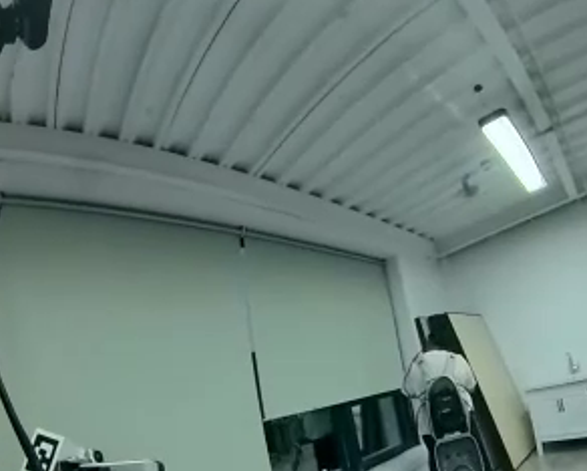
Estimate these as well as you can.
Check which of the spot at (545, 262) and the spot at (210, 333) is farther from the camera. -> the spot at (545, 262)
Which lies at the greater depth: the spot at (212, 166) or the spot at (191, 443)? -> the spot at (212, 166)
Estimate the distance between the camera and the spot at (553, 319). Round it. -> ~8 feet
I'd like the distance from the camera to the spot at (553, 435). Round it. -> ~6 feet
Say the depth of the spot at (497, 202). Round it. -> ~10 feet
